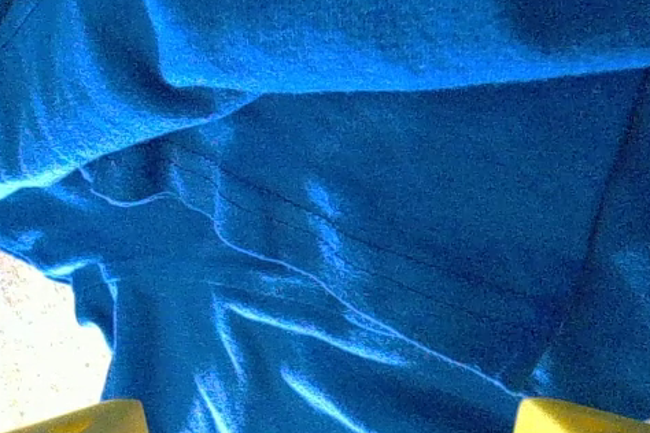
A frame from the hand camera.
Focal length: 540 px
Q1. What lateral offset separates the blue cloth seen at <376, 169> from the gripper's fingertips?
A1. right: 0.4 inches

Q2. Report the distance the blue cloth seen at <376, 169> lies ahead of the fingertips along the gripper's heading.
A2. approximately 1.9 inches

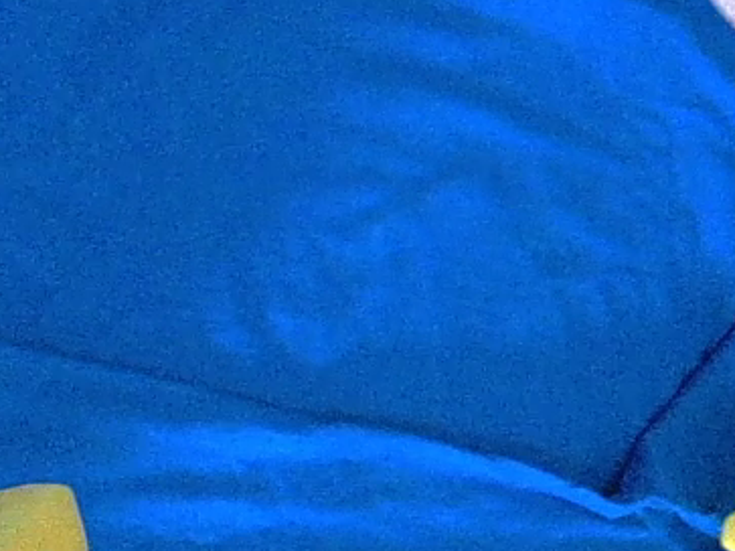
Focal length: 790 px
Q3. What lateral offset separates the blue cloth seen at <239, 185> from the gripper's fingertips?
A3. left: 2.8 inches

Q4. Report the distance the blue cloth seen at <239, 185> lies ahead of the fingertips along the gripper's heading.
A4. approximately 8.5 inches

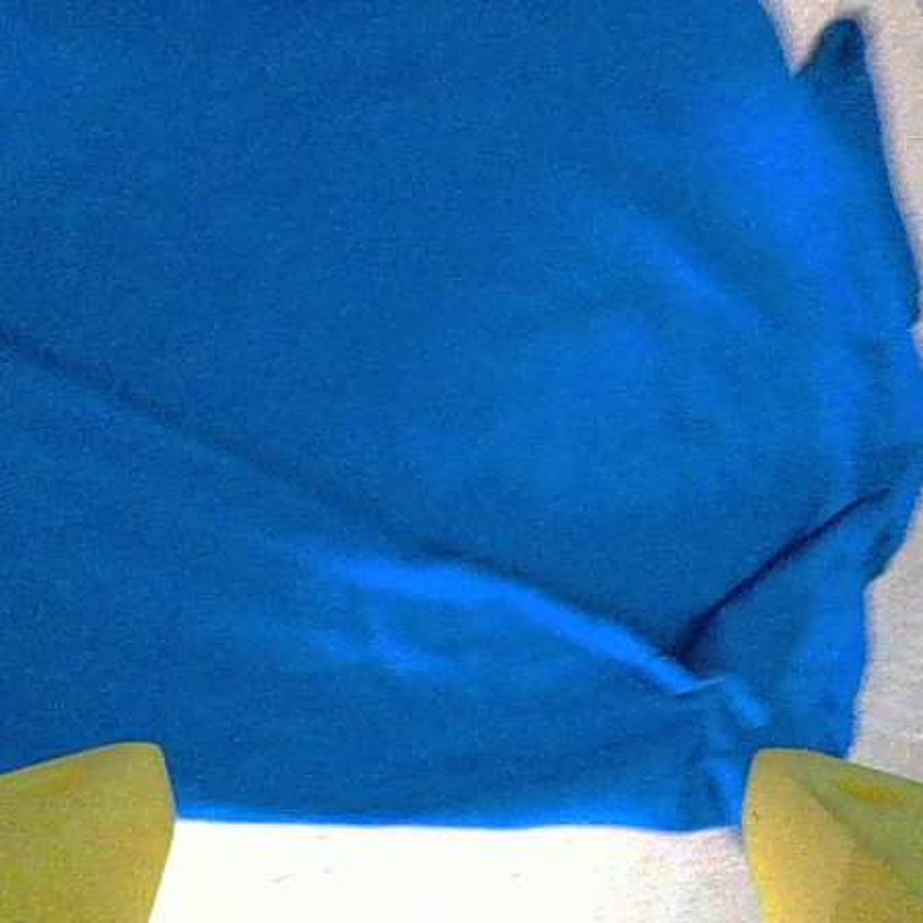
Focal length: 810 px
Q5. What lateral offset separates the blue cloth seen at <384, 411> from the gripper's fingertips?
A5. left: 0.9 inches

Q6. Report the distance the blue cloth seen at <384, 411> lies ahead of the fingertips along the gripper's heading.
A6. approximately 6.7 inches

